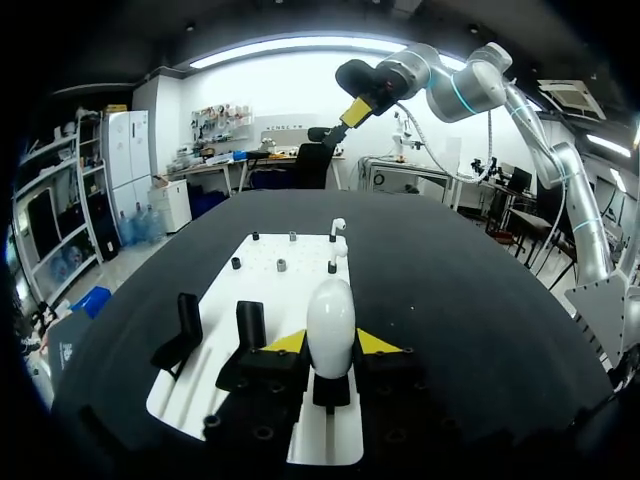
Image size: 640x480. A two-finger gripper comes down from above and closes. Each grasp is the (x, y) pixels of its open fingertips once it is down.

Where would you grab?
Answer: [[324, 255], [353, 259]]

